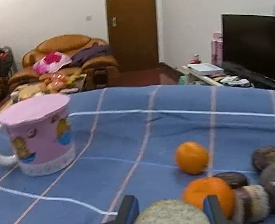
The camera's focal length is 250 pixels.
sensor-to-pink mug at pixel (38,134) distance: 27.9 centimeters.
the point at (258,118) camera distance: 30.5 centimeters.
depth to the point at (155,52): 445.1 centimeters.
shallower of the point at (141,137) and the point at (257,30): The point at (141,137).
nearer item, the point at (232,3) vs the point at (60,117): The point at (60,117).
